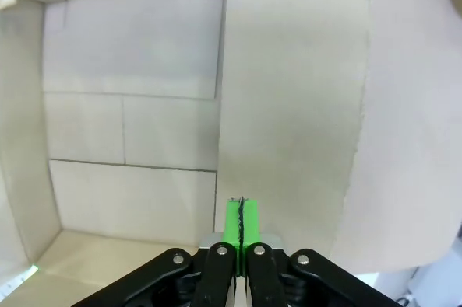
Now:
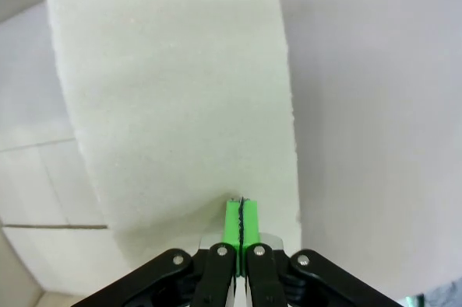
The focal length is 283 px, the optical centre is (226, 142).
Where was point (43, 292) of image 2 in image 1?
[62, 227]
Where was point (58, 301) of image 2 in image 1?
[75, 239]
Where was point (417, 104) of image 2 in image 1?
[385, 122]
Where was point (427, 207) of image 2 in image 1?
[384, 196]
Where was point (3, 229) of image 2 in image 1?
[49, 162]
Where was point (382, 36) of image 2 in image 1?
[371, 76]
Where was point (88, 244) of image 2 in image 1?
[135, 182]
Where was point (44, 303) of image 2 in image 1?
[62, 239]
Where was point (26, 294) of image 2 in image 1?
[49, 226]
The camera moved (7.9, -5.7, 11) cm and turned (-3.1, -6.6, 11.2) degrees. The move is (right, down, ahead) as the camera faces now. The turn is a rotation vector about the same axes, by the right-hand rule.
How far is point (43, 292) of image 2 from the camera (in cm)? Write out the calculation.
In image 1: (62, 227)
Lens distortion: too large to triangulate
Depth: about 30.7 cm
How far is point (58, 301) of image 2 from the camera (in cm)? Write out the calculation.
In image 1: (75, 239)
Lens distortion: too large to triangulate
Depth: about 29.6 cm
